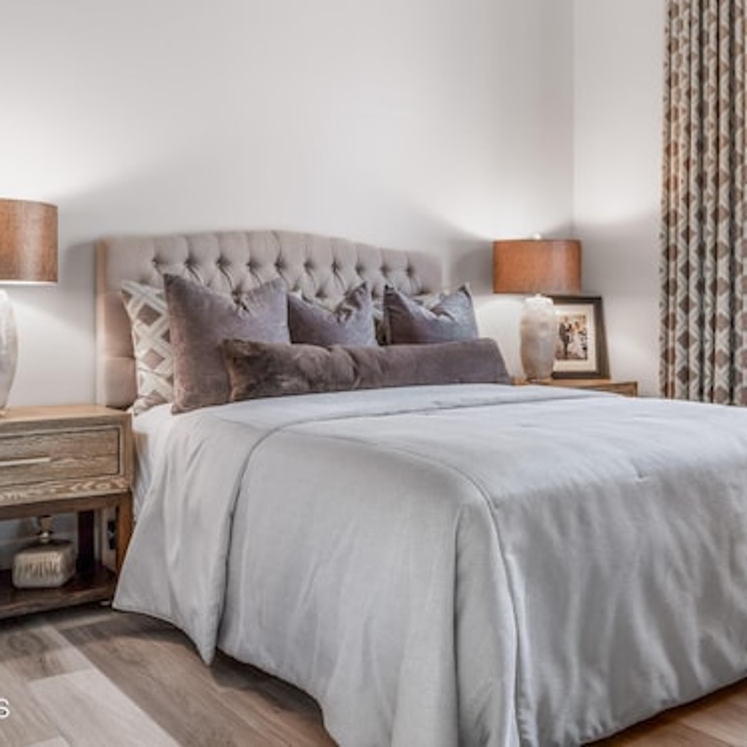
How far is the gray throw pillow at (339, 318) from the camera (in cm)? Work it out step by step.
Edge pixels: (287, 314), (374, 314)
Physical span ≈ 32.0 cm
Span in the image = 374 − 287 = 87 px
Focal length ≈ 920 px
Depth = focal length × physical span / span in the image = 920 × 32.0 / 87 = 338.4 cm
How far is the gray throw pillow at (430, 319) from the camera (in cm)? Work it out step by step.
Edge pixels: (383, 315), (474, 315)
Physical span ≈ 36.1 cm
Span in the image = 474 − 383 = 91 px
Depth = focal length × physical span / span in the image = 920 × 36.1 / 91 = 365.0 cm
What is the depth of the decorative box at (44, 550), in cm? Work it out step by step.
Edge pixels: (42, 516), (42, 589)
Physical span ≈ 23.1 cm
Span in the image = 589 − 516 = 73 px
Depth = focal length × physical span / span in the image = 920 × 23.1 / 73 = 291.1 cm
